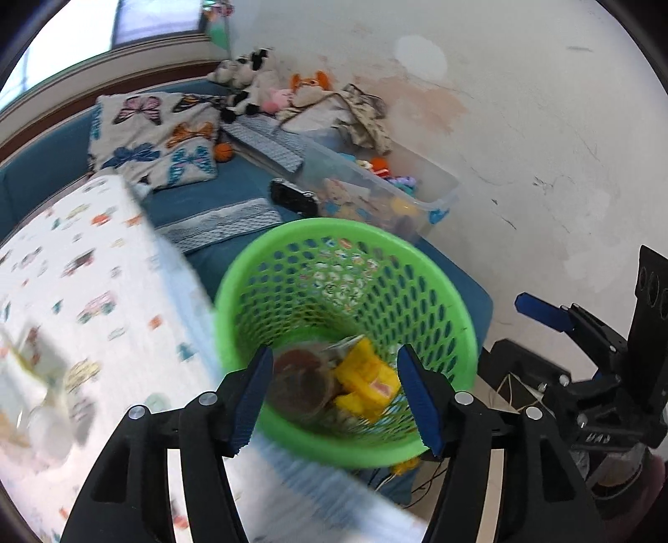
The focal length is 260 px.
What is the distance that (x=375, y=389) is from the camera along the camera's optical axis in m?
0.307

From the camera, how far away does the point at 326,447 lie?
16.0 cm

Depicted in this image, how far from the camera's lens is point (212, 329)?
20.1 centimetres

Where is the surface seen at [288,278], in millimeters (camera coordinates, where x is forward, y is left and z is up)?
(333, 59, 8)

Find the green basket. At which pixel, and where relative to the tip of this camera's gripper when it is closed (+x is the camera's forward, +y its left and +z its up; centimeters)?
(443, 284), offset (16.9, -13.6, 3.5)

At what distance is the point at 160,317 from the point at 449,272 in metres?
0.808

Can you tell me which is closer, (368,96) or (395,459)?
(395,459)

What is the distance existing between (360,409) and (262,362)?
0.797 ft

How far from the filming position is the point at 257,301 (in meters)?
0.294

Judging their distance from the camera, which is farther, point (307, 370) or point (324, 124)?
point (324, 124)

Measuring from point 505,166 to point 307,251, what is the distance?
66.5 cm

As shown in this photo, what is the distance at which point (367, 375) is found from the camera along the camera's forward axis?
0.315 meters

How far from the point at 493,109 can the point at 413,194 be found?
1.316 ft

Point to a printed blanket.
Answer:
(75, 267)

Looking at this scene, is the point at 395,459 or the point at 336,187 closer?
the point at 395,459

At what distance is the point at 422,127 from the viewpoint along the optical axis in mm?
683

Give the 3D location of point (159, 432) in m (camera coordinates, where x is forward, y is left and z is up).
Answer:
(0.058, 0.056, -0.048)

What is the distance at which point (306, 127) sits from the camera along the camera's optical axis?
769 millimetres

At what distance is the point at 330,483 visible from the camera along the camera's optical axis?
14.4 cm
